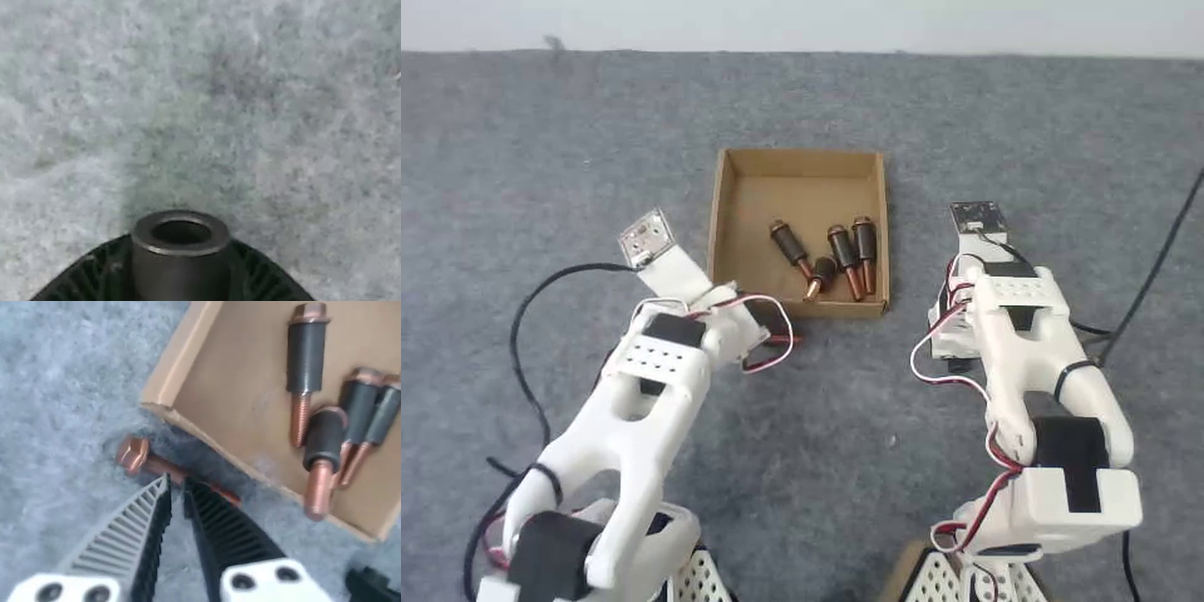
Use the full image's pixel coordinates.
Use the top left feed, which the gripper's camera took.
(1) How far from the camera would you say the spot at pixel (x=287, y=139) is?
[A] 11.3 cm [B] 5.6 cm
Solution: [A]
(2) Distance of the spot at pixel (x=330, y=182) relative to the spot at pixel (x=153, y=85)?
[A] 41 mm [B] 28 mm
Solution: [A]
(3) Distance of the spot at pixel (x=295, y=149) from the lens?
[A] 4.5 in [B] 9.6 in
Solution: [A]
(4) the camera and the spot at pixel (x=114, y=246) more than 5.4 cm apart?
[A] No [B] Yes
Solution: [B]
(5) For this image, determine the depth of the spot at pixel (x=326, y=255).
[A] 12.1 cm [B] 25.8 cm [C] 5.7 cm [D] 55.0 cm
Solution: [A]
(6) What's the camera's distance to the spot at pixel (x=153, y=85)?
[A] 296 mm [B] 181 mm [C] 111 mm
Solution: [C]
